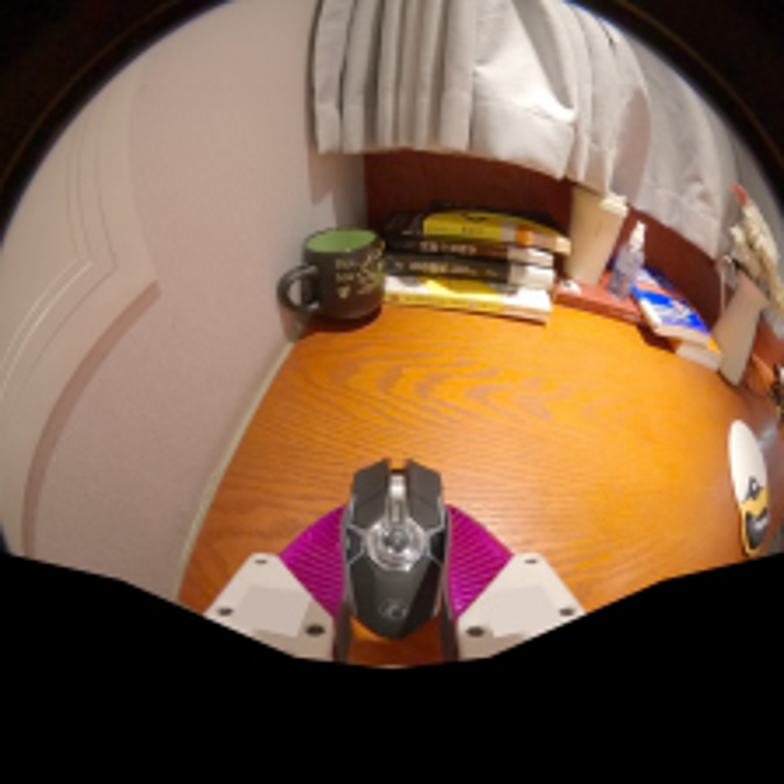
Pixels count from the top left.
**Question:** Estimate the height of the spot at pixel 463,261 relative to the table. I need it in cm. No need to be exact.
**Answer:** Its height is 5 cm.

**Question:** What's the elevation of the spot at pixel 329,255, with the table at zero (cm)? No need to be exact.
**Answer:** Its height is 10 cm.

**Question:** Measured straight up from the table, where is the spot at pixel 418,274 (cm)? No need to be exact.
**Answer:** It's 3 cm up.

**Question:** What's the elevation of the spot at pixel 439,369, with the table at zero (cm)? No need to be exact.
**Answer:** Its height is 0 cm.

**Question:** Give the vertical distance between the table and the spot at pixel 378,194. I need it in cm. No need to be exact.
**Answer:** It's 10 cm up.

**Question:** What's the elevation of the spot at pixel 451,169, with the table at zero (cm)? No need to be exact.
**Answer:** It's 15 cm up.

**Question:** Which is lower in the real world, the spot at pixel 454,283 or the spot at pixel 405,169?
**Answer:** It's the spot at pixel 454,283.

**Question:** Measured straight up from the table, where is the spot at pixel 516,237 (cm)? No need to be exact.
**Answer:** Its height is 9 cm.

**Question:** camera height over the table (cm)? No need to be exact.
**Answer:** The camera is at 21 cm.

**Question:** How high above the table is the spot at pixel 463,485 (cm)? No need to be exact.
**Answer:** It's 0 cm up.

